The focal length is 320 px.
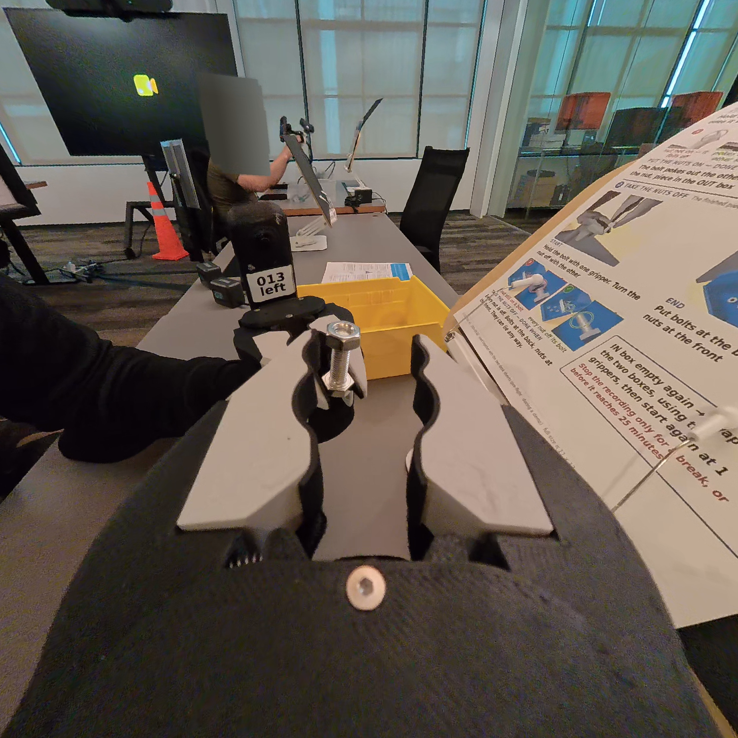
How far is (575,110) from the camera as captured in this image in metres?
4.18

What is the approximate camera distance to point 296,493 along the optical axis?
68 mm

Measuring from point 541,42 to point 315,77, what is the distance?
2734 mm

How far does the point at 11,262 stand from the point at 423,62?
509.7 centimetres

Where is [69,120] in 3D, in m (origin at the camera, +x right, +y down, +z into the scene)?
(-2.722, -2.256, 2.872)

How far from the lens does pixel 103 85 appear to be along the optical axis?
2.76 metres

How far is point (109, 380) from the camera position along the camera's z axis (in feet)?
1.27

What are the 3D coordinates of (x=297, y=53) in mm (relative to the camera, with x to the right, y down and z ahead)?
(-872, -3839, 3884)

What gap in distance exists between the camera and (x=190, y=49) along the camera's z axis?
2.69m

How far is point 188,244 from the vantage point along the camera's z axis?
6.732 ft

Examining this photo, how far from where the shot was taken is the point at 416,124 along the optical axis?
14.545ft

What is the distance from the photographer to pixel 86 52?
2.64 metres

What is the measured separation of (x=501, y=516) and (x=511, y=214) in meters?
5.92

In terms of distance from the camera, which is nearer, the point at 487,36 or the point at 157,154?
the point at 157,154

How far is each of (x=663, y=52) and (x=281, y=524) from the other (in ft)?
22.16

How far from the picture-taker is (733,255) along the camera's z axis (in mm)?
187

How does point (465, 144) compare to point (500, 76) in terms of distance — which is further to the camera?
point (465, 144)

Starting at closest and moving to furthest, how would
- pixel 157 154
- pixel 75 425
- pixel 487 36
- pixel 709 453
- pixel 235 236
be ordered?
pixel 709 453
pixel 235 236
pixel 75 425
pixel 157 154
pixel 487 36

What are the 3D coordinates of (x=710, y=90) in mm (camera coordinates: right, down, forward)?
(4260, -3479, 4061)

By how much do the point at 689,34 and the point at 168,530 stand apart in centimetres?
685.7

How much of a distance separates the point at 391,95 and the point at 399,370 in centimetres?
516.2

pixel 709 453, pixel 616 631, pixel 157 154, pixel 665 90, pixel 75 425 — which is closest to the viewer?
pixel 616 631

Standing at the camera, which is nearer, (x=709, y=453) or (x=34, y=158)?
(x=709, y=453)
